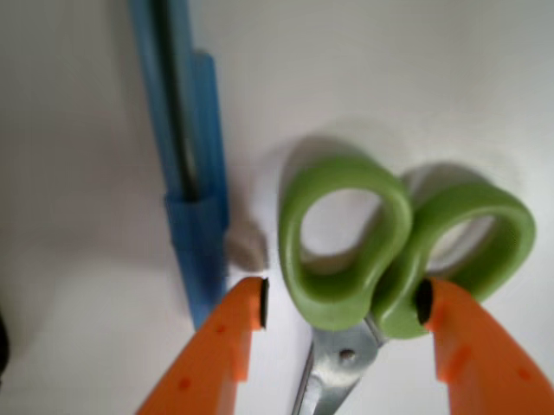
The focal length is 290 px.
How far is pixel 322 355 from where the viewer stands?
8.0 centimetres

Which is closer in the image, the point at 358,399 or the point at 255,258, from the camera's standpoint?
the point at 255,258

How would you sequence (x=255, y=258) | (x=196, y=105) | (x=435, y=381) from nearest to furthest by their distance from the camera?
(x=196, y=105)
(x=255, y=258)
(x=435, y=381)

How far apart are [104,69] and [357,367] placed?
9.0 cm

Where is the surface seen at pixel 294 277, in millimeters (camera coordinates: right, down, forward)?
(2, 14, 64)

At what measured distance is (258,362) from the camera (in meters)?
0.089

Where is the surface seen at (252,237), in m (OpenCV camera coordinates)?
(-0.008, 0.006, 0.066)

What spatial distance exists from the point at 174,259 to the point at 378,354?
0.065m

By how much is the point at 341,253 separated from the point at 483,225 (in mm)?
32

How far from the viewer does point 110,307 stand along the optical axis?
76 mm

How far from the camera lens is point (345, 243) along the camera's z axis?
0.067 m

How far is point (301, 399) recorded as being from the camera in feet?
0.305

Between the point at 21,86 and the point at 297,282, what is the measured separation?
62mm

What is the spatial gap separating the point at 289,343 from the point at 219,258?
0.128 feet

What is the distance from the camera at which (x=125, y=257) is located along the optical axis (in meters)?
0.068

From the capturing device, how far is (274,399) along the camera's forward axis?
9.9 centimetres

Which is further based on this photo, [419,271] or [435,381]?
[435,381]

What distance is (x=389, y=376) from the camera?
0.094 meters

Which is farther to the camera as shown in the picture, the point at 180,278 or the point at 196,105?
the point at 180,278

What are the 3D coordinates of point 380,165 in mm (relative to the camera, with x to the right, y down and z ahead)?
(18, -9, 58)

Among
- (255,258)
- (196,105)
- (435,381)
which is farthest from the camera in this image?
(435,381)

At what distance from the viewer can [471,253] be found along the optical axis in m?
0.069
